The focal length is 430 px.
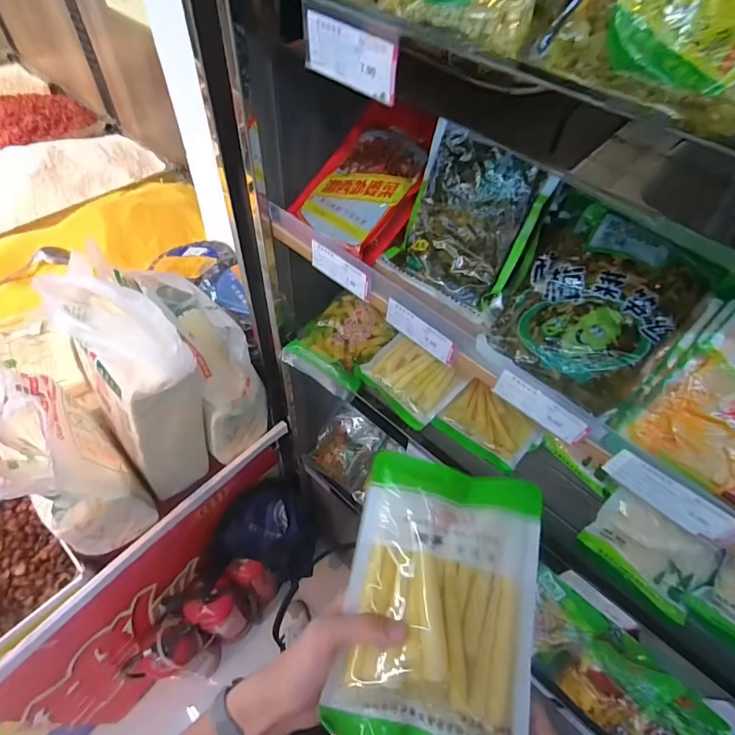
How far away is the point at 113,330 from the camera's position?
636 mm

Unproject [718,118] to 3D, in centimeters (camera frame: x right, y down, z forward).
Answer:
(20.1, -14.1, 26.5)

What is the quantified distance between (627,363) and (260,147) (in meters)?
0.453

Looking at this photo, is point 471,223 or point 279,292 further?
point 279,292

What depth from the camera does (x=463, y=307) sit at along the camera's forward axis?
0.512 metres

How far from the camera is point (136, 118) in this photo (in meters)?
1.480

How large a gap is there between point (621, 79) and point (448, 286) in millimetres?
256

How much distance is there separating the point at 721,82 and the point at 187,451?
2.776 feet

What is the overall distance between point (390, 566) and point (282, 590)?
87.5cm

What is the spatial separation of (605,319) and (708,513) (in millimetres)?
187

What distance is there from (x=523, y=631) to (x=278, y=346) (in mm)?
576

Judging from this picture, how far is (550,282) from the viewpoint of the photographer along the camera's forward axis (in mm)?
456

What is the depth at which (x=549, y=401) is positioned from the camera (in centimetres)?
41.3

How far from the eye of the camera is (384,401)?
68.1 cm

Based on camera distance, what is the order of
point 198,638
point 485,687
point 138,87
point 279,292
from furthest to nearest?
point 138,87
point 198,638
point 279,292
point 485,687

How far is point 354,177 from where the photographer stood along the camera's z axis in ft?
1.890

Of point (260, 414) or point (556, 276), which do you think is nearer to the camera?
point (556, 276)

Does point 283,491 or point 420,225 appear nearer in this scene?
point 420,225

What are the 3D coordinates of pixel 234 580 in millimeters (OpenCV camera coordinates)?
(-368, 591, 1146)

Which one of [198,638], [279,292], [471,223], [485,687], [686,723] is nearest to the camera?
[485,687]

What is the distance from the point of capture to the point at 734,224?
24.03 inches

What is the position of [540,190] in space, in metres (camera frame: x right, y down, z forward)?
(0.173, -0.175, 0.454)

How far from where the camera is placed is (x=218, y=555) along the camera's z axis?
43.44 inches
